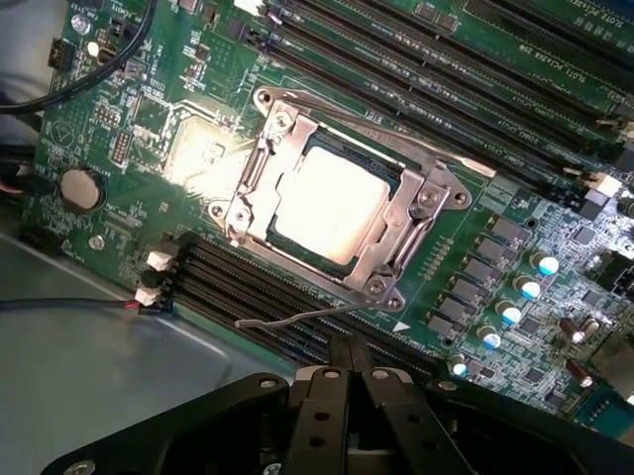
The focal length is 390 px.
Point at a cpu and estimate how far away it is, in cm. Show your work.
Pixel: (327, 208)
Endpoints: (307, 249), (355, 165)
Span in the image = sqrt((355 - 307)**2 + (249 - 165)**2) = 97 px
True span ~ 4.2 cm
Depth = focal length * true span / span in the image = 390 * 4.2 / 97 = 16.9 cm
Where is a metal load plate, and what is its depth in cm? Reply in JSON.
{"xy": [396, 228], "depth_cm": 16.6}
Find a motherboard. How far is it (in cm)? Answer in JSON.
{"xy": [198, 158], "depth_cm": 17.9}
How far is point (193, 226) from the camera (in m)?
0.190
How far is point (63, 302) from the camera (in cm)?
17.7
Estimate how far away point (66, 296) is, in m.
0.201
